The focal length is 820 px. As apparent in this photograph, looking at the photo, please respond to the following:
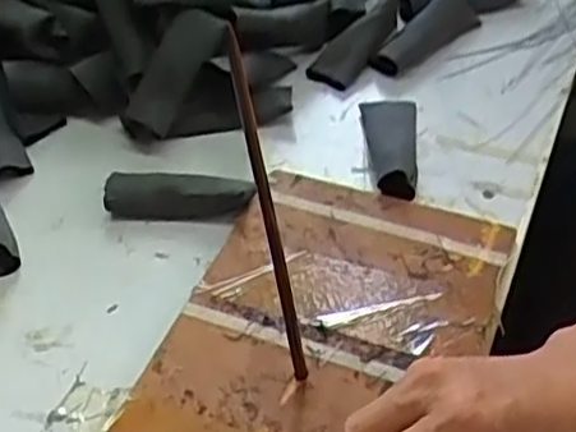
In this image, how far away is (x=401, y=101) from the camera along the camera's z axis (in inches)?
25.00

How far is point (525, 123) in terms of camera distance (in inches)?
24.48

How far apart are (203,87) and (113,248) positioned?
0.451 feet

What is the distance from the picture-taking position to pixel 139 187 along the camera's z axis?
58.6cm

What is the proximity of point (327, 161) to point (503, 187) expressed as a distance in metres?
0.128

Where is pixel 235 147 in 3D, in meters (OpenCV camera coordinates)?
(-0.039, -0.051, 0.613)

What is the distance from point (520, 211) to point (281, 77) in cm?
22.1

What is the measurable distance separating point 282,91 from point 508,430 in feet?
1.279

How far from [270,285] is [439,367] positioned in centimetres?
19.8

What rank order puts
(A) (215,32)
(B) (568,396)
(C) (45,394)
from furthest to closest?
1. (A) (215,32)
2. (C) (45,394)
3. (B) (568,396)

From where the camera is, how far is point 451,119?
0.628 meters

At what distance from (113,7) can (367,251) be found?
0.279 m

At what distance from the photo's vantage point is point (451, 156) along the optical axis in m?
0.595

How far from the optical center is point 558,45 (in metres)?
0.650

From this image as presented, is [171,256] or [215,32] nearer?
[171,256]

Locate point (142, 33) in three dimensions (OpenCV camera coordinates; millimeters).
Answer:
(-109, -136, 607)

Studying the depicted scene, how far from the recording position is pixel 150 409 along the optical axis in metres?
0.464

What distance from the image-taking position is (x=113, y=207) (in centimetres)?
58.2

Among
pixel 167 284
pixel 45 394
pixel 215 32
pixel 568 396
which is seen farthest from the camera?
pixel 215 32

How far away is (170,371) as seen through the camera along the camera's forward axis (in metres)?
0.480

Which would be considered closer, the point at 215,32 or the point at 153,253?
the point at 153,253

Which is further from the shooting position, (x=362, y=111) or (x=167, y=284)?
(x=362, y=111)

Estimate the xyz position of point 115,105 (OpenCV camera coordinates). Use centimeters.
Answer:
(-14.2, -9.1, 67.1)
